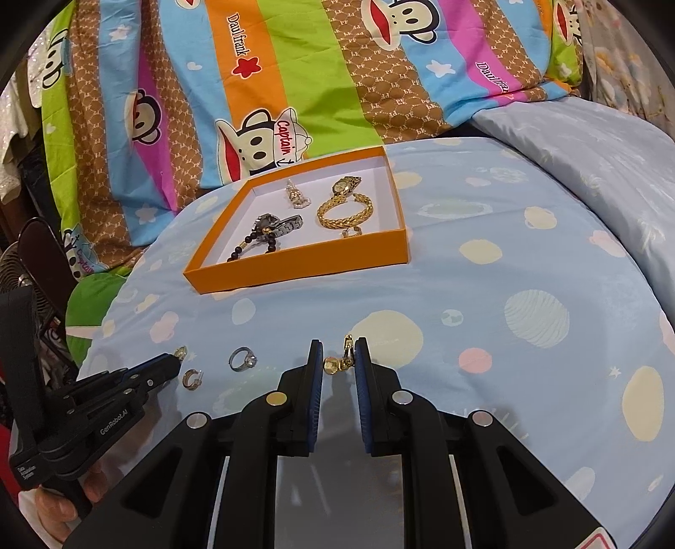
(1) Report the depth value at the point at (385, 271). [inches] Reply in plain English.
Solution: The depth of the point at (385, 271) is 7.8 in.
(2) In this picture, how far from the camera is the point at (441, 251) in inches? Reply in plain English.
Solution: The point at (441, 251) appears at a camera distance of 7.7 in.
(3) Out of the point at (463, 390) and the point at (487, 308), which one is the farther away? Reply in plain English.
Solution: Of the point at (463, 390) and the point at (487, 308), the camera is farther from the point at (487, 308).
(4) Tell me how far into the scene the point at (257, 335) sits, measured from the camera. [inches] Reply in plain English.
Solution: The z-distance from the camera to the point at (257, 335) is 7.4 in.
(5) How far off is the point at (539, 434) from whoever took this picture in inches? Reply in plain English.
Solution: The photo places the point at (539, 434) at a depth of 3.5 in.
